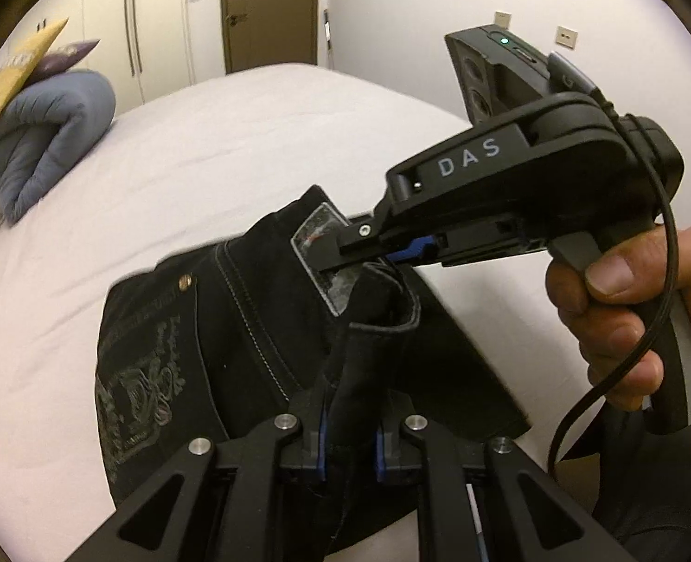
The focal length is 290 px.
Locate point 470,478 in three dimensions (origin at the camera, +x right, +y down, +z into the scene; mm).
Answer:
(37, 57, 63)

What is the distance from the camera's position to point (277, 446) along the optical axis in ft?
0.24

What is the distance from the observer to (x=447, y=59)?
1.44 meters

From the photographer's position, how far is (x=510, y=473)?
0.175ft

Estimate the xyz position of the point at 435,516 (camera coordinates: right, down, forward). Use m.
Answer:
(0.020, 0.051, 0.044)

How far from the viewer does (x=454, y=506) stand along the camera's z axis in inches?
1.81

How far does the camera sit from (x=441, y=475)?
2.26 inches

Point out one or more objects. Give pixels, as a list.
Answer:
- black pants (220,352)
- white bed (238,148)
- blue folded duvet (48,139)

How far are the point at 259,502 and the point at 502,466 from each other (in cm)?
6.4

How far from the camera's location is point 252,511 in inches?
1.88

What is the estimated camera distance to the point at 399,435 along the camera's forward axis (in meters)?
0.08

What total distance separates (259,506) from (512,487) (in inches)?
2.45

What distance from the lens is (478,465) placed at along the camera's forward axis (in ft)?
0.21
